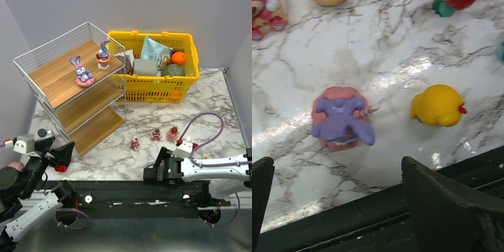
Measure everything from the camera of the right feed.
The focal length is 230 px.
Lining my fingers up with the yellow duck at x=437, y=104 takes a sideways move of 8.0 centimetres to the right.
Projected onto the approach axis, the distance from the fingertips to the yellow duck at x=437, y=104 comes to 5.3 centimetres.
